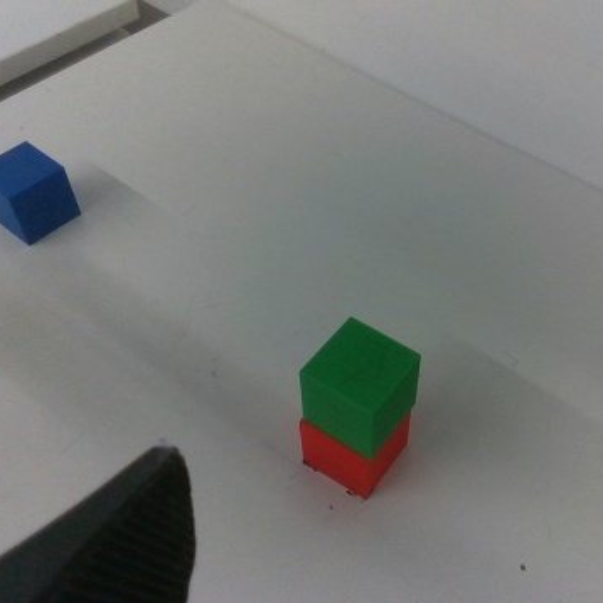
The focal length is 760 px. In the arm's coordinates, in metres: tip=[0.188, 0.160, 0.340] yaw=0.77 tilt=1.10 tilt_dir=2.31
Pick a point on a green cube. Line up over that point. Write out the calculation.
Green cube: pixel (359, 379)
Spot straight below the gripper: below the image
Gap right in the image: about -0.009 m
Gap up in the image: about 0.192 m
Image right, in the arm's axes = (cos(yaw), sin(yaw)) = (cos(0.77), sin(0.77)) = (0.718, 0.696)
Image up, in the arm's axes = (-sin(yaw), cos(yaw)) = (-0.696, 0.718)
Move = gap right * image right + gap up * image up = -0.009 * (0.718, 0.696) + 0.192 * (-0.696, 0.718) = (-0.140, 0.132) m
New position = tip + move = (0.188, 0.160) + (-0.140, 0.132) = (0.048, 0.292) m
Distance to move = sqrt((-0.140)^2 + 0.132^2) = 0.192 m
Lined up to begin with (within 0.02 m)? 0.192 >= 0.02, so no
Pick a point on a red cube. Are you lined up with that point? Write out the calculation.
Red cube: pixel (351, 455)
Spot straight below the gripper: below the image
Gap right in the image: about -0.012 m
Gap up in the image: about 0.179 m
Image right, in the arm's axes = (cos(yaw), sin(yaw)) = (cos(0.77), sin(0.77)) = (0.718, 0.696)
Image up, in the arm's axes = (-sin(yaw), cos(yaw)) = (-0.696, 0.718)
Move = gap right * image right + gap up * image up = -0.012 * (0.718, 0.696) + 0.179 * (-0.696, 0.718) = (-0.133, 0.120) m
New position = tip + move = (0.188, 0.160) + (-0.133, 0.120) = (0.055, 0.280) m
Distance to move = sqrt((-0.133)^2 + 0.120^2) = 0.179 m
Lined up (within 0.02 m)? 0.179 >= 0.02, so no
